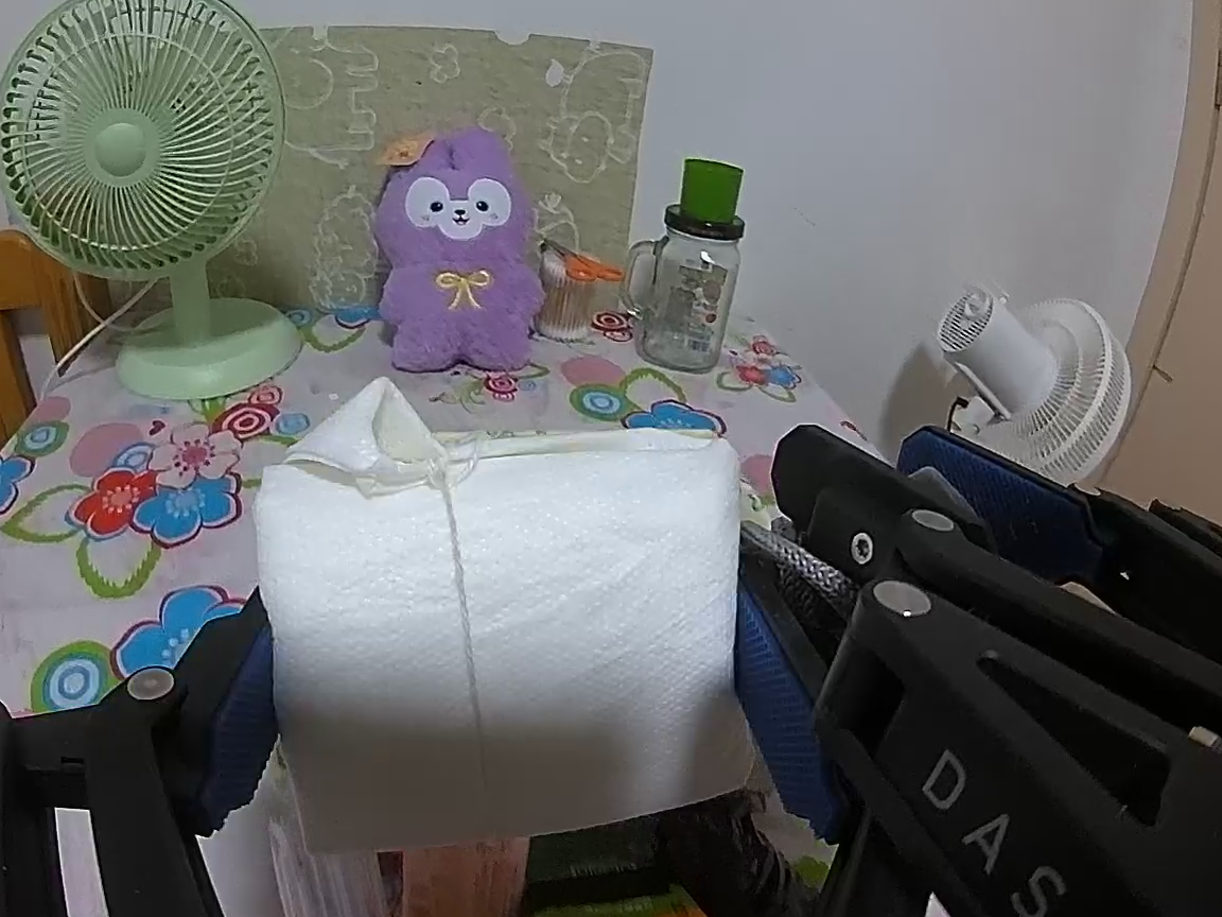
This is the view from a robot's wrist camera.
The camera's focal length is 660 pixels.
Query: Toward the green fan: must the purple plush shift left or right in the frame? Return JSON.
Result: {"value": "left"}
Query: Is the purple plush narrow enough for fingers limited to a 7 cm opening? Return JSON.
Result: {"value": false}
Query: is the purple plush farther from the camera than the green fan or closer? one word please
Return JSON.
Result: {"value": "farther"}
